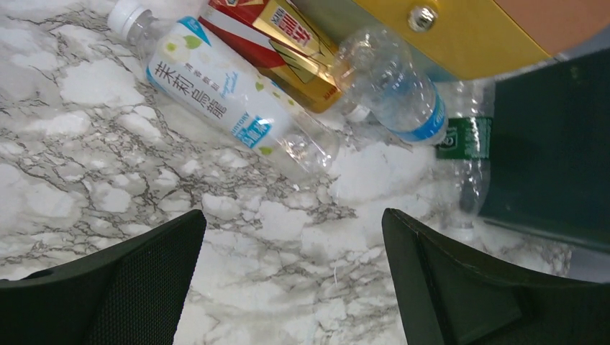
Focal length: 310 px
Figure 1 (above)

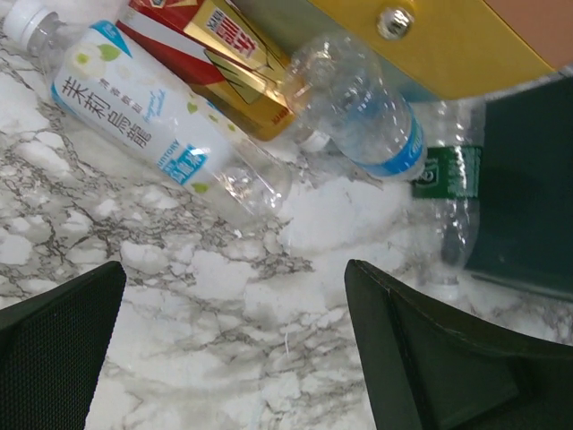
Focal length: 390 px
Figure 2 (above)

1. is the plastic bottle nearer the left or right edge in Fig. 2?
right
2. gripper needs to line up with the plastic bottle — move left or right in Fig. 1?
right
